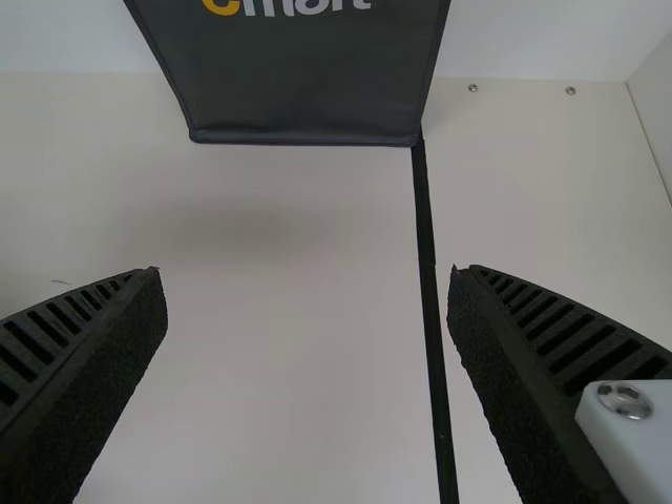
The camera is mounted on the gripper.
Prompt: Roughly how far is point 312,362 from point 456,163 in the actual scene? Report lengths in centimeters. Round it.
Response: 31 centimeters

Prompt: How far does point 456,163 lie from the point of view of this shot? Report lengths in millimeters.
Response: 527 millimeters

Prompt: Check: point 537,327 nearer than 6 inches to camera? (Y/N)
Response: Y

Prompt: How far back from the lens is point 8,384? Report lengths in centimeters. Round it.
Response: 7 centimeters

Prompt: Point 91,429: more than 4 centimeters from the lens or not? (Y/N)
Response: Y

